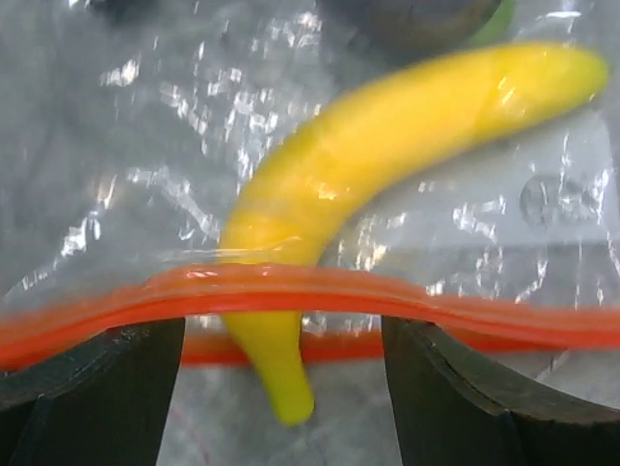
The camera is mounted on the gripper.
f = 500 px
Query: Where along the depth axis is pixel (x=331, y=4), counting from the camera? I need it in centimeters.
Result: roughly 19.1 cm
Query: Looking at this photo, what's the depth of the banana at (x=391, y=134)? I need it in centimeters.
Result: roughly 16.1 cm
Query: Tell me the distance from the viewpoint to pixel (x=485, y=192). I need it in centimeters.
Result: roughly 19.1 cm
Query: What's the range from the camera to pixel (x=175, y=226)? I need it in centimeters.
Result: roughly 19.5 cm
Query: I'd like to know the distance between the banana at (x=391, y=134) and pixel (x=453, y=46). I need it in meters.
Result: roughly 0.049 m
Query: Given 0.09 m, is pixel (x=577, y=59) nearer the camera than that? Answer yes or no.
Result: no
